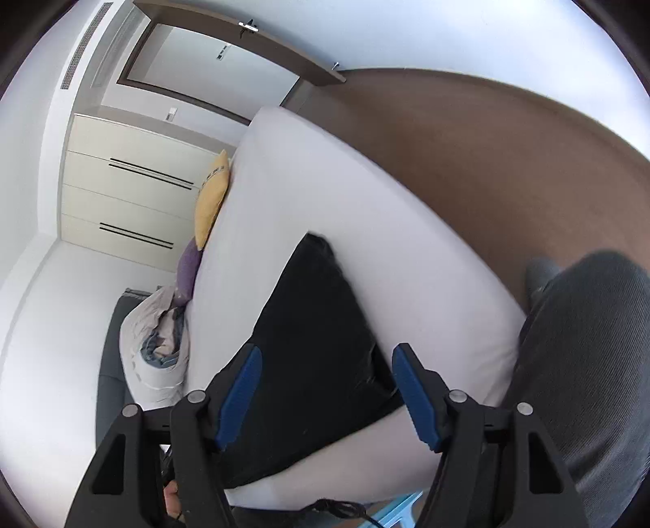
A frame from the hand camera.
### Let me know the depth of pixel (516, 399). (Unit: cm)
10 cm

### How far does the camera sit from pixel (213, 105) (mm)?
2413 mm

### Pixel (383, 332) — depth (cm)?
20 cm

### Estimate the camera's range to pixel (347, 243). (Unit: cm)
27 cm

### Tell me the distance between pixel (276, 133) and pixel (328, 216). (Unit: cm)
52 cm

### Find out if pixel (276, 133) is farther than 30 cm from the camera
yes

